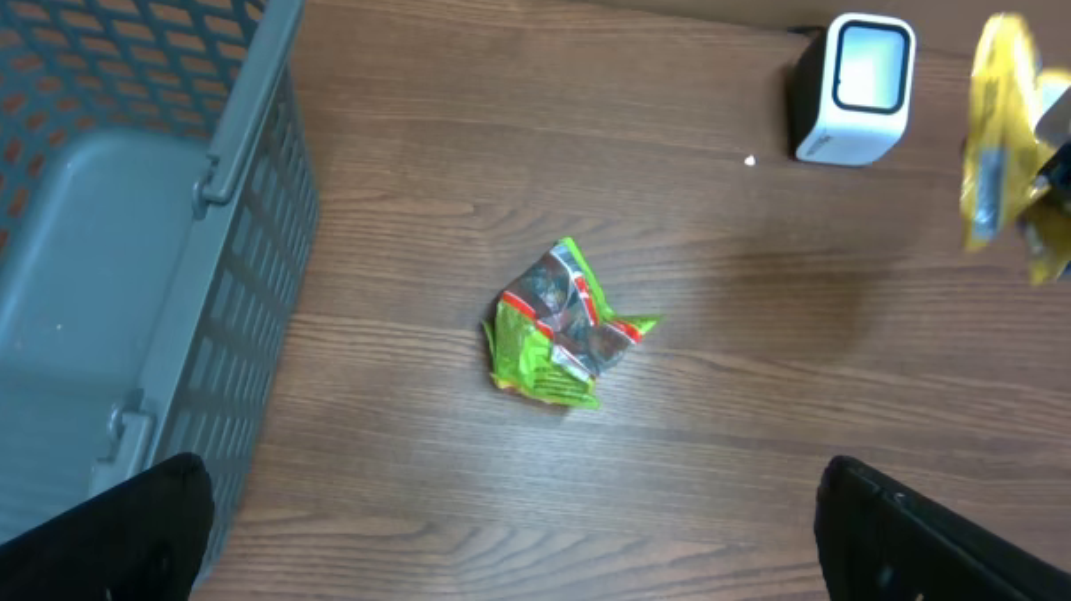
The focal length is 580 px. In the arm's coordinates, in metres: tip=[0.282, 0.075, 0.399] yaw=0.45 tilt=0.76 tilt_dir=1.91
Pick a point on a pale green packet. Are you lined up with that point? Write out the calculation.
Pale green packet: pixel (561, 335)
Going straight down, the gripper lands at: (454, 467)
Gap right in the picture ≈ 0.085 m
Gap up in the picture ≈ 0.107 m
Picture right, in the arm's axes = (cos(yaw), sin(yaw)) = (cos(0.45), sin(0.45)) = (0.900, 0.435)
Picture up, in the arm's axes = (-sin(yaw), cos(yaw)) = (-0.435, 0.900)
Move = gap right × picture right + gap up × picture up = 0.085 × (0.900, 0.435) + 0.107 × (-0.435, 0.900) = (0.030, 0.133) m
Goal = tip + move = (0.282, 0.075) + (0.030, 0.133) = (0.312, 0.208) m
Distance to move = √(0.030² + 0.133²) = 0.136 m
Lined up (within 0.02 m)? 0.136 ≥ 0.02, so no
